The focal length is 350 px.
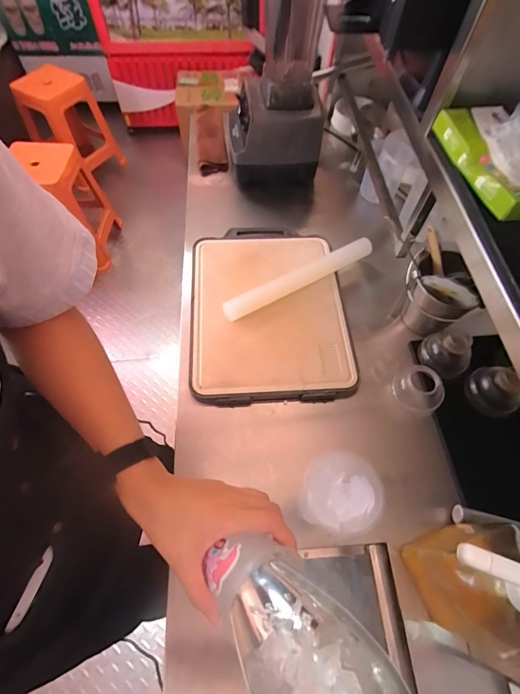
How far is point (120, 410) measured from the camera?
0.36 meters

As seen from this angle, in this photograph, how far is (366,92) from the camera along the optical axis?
1.05m

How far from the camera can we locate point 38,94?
1743mm

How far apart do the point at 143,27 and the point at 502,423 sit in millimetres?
2426

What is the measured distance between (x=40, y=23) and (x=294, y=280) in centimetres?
246.9

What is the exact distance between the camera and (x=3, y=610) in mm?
305

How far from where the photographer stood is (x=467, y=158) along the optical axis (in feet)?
1.41

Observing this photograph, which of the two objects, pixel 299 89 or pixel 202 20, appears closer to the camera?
pixel 299 89

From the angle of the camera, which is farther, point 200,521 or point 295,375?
point 295,375

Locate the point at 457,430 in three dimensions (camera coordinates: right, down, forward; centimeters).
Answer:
(38.3, 16.2, 66.8)

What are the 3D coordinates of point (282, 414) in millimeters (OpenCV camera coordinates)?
(40, 120, 617)

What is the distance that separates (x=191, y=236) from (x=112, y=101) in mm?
1916

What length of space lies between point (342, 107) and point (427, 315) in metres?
0.68

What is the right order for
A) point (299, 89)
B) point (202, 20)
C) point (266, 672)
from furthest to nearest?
point (202, 20) → point (299, 89) → point (266, 672)

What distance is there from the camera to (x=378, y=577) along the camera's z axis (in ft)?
1.67

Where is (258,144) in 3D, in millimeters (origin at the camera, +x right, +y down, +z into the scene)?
(-4, -476, 813)

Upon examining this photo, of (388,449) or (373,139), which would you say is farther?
(373,139)

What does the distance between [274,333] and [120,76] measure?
2257 mm

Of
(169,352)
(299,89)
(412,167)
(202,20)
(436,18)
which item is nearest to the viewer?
(436,18)

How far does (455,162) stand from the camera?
1.514 ft

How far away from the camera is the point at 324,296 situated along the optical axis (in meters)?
0.70

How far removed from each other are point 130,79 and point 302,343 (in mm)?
2252

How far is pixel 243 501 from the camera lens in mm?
345
